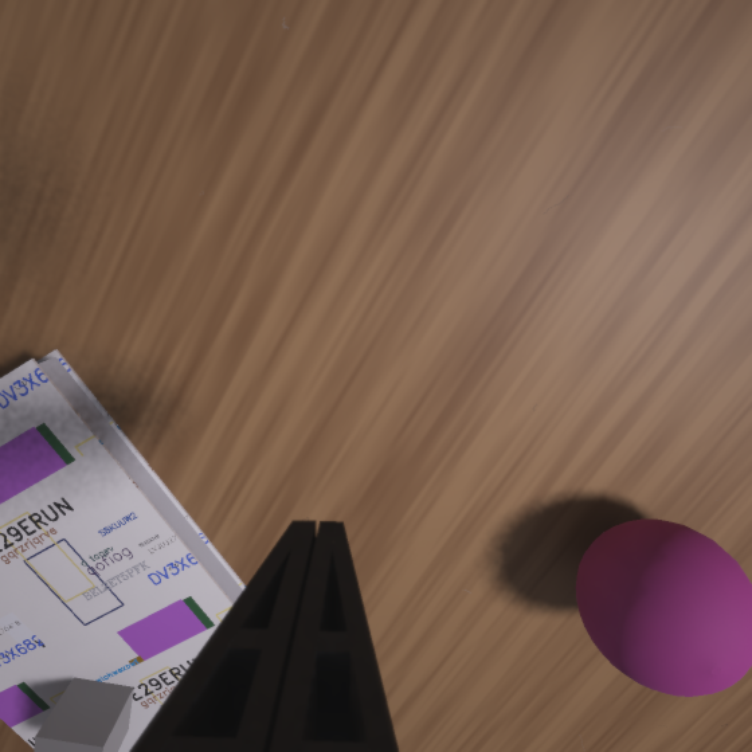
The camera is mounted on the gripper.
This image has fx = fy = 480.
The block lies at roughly 18.4 cm from the camera.
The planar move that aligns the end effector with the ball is 10.1 cm to the right and 5.2 cm down.
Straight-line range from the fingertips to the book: 13.3 cm.
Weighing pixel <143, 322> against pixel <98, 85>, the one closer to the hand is pixel <143, 322>.
